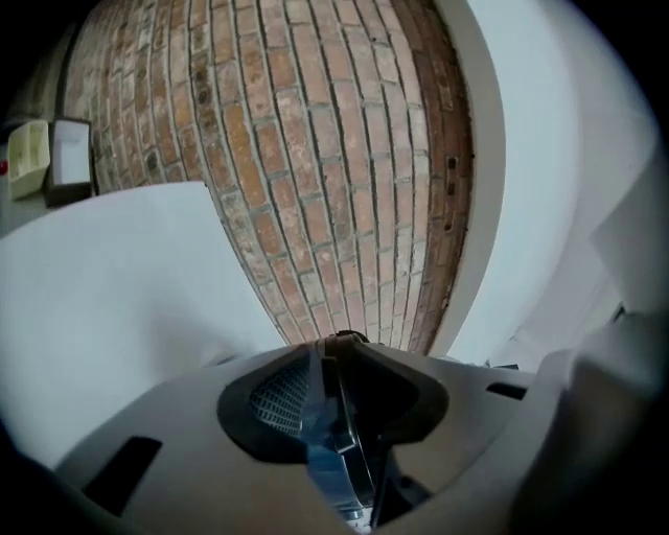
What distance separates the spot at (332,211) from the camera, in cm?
35.5 cm from the camera.
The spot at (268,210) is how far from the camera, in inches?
12.9 in or so.
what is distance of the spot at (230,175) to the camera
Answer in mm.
It's 276 mm away.
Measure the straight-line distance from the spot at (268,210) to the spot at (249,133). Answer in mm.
The distance is about 171 mm.
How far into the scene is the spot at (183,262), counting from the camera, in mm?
Depth: 191 mm.
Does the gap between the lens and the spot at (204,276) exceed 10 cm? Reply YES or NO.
YES
